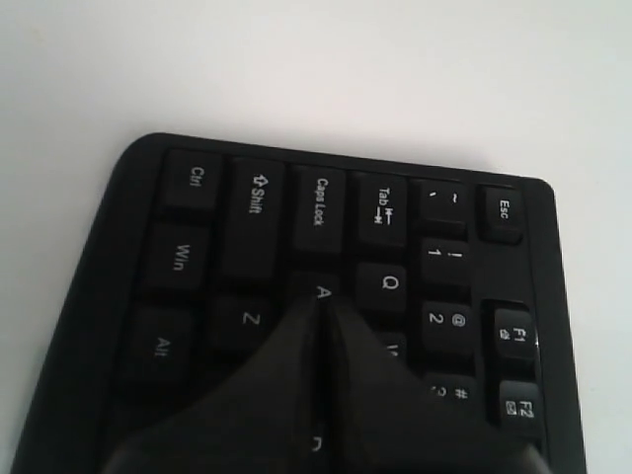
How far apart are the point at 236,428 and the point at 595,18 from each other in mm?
238

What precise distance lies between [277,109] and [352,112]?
1.10 inches

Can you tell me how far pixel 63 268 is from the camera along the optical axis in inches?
5.84

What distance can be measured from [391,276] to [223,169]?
6.0 centimetres

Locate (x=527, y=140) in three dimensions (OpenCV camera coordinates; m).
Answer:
(0.082, -0.030, 0.190)

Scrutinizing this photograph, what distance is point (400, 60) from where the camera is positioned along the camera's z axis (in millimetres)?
196

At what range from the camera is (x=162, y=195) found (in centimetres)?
14.3

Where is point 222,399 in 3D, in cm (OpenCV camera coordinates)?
(-1.3, 2.6, 7.0)

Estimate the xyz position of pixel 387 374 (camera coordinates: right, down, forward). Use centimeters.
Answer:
(1.1, 2.5, 7.8)

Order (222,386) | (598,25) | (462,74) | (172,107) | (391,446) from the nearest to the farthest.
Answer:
(391,446) → (222,386) → (172,107) → (462,74) → (598,25)

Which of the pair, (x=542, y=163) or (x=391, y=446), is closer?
(x=391, y=446)

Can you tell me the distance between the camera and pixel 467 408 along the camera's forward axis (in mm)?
129

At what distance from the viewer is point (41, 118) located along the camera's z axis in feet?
0.541

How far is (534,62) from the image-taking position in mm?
205

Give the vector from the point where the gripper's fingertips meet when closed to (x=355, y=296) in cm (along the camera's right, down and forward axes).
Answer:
(1.0, -1.1, 1.6)

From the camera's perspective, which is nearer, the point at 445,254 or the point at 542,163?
the point at 445,254

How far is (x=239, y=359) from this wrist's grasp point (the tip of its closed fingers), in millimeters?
23

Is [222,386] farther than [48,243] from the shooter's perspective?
No

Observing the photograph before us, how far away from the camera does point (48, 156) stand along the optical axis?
0.160 metres

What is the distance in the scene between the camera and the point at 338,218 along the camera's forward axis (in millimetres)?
144

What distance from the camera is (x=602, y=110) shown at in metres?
0.200

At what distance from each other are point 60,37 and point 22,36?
13 millimetres

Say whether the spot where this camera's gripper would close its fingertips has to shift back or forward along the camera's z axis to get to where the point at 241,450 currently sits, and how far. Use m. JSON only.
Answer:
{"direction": "back", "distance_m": 0.067}

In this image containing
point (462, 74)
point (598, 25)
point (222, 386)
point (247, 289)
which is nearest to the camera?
point (222, 386)

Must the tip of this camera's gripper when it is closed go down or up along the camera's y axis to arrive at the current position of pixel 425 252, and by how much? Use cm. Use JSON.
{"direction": "up", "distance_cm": 2.3}

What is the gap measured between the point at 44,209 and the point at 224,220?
6.0 cm

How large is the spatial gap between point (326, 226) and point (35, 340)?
0.089 m
